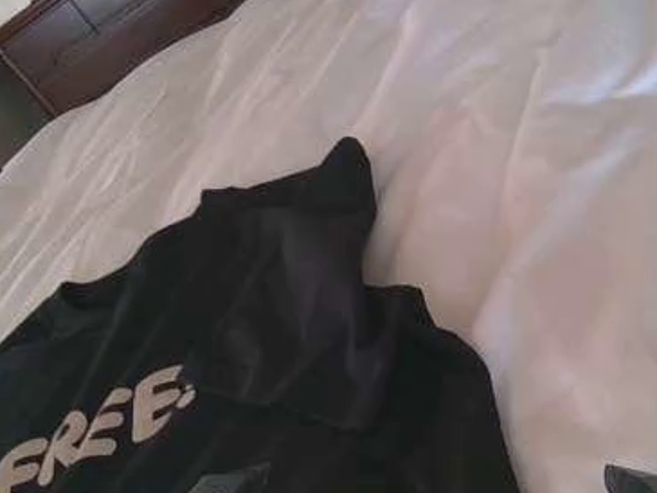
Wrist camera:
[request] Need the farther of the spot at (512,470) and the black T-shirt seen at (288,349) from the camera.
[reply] Farther: the black T-shirt seen at (288,349)
